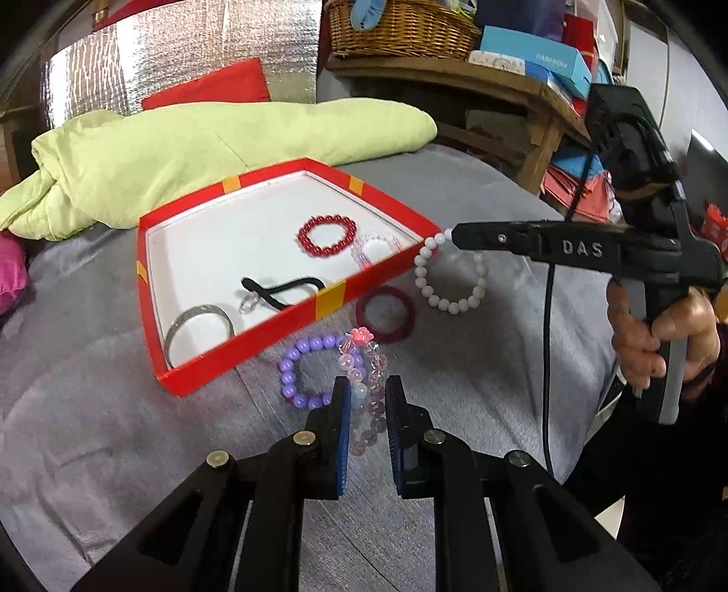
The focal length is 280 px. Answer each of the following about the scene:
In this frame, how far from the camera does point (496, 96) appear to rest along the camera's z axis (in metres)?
0.426

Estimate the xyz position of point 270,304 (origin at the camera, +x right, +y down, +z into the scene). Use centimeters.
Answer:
(-7.3, -0.7, 21.0)

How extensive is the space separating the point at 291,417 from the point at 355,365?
6.6 cm

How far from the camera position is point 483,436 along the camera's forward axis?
6.37 inches

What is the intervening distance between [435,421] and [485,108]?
3.266 feet

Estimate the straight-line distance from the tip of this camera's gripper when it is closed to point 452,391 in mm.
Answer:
83

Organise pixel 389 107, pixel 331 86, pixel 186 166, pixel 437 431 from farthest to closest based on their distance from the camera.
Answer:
pixel 331 86, pixel 389 107, pixel 186 166, pixel 437 431

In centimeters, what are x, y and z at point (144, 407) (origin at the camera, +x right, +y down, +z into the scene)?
(-16.2, 7.0, 15.0)

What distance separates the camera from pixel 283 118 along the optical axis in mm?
364

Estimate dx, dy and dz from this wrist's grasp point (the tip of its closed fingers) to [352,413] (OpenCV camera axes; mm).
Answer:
(-5, 12, -6)

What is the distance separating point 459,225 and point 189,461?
23.9cm

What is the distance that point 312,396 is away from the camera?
171 mm

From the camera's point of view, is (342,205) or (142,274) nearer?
(142,274)

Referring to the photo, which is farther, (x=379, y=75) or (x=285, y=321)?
(x=379, y=75)

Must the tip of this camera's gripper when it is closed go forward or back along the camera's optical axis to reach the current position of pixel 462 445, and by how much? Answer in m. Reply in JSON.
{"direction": "back", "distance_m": 0.056}

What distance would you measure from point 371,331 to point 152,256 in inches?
10.70

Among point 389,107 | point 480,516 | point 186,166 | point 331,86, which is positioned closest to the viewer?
point 480,516

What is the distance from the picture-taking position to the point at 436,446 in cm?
7.5

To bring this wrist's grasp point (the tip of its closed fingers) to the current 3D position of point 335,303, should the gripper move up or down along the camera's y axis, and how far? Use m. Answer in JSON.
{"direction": "up", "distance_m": 0.042}

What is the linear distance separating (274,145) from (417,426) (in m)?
0.442

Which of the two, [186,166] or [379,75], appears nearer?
[186,166]

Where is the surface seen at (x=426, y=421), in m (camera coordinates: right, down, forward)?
(0.022, 0.038, 0.091)

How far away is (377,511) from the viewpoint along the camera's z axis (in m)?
0.130

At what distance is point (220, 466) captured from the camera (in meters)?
0.063

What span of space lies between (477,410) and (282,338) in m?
0.148

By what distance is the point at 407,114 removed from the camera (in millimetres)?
458

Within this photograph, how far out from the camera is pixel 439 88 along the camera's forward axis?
790 millimetres
